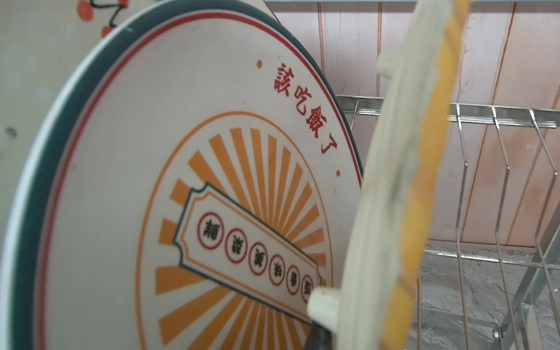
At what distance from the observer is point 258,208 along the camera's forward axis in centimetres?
14.1

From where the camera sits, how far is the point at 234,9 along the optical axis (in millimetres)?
126

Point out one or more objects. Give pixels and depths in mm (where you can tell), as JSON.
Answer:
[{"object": "sunburst plate", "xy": [180, 244], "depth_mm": 111}, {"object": "yellow woven plate", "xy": [413, 191]}]

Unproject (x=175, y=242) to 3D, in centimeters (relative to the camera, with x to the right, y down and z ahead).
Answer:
(-2.9, 1.8, 10.9)

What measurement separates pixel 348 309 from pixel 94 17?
98 mm

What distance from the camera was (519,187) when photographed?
43.9 cm

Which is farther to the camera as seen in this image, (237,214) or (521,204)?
(521,204)

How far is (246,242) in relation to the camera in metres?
0.133

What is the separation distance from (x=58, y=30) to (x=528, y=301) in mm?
367

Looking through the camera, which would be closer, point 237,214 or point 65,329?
point 65,329

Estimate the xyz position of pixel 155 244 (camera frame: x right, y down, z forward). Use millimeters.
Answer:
(-32, 17, 103)

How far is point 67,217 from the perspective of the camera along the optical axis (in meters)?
0.079

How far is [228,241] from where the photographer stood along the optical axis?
12.6 centimetres

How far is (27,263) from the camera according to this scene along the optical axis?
70mm

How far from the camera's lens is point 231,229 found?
128 millimetres

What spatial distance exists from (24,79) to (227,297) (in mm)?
79

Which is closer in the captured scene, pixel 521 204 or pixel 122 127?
pixel 122 127

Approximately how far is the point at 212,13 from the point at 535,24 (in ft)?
1.180
